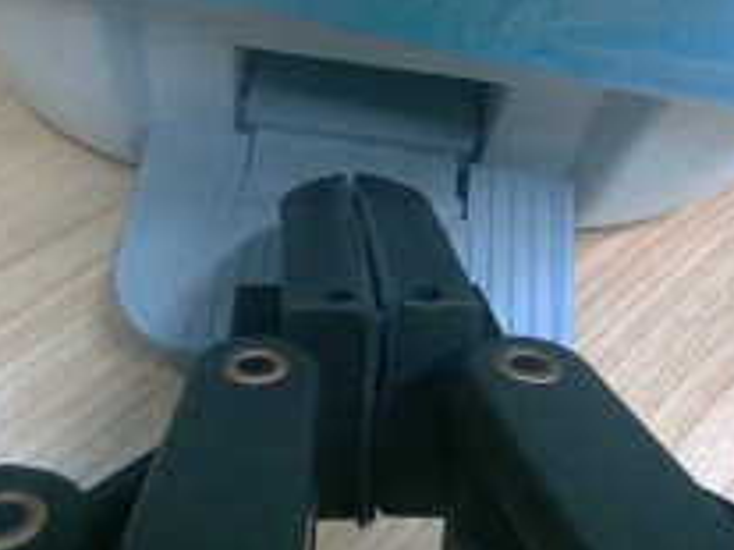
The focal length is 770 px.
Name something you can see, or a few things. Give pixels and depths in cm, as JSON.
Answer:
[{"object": "ribbed grey pedal", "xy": [189, 257], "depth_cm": 10.1}]

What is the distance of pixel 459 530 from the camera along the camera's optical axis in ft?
0.249

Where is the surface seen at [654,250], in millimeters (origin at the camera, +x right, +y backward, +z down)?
(50, -142, -5)

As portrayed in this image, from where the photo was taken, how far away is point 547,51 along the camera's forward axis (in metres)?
0.092

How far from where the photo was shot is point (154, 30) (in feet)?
0.344

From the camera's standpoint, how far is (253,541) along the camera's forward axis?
0.171 ft

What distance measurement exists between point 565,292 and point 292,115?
51mm

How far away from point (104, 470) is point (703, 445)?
89mm

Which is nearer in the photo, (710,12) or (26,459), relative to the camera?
(710,12)

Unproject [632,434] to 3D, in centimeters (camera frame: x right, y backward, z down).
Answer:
(2.1, -6.6, 1.3)

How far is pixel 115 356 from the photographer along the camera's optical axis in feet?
0.385

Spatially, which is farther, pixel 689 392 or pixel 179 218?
pixel 689 392

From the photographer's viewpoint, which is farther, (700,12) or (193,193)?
(193,193)

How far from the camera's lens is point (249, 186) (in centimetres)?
11.7

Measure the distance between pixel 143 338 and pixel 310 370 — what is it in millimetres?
48

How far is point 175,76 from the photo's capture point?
11.4 centimetres

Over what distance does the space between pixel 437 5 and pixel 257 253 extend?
39 millimetres

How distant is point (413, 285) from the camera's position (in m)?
0.080
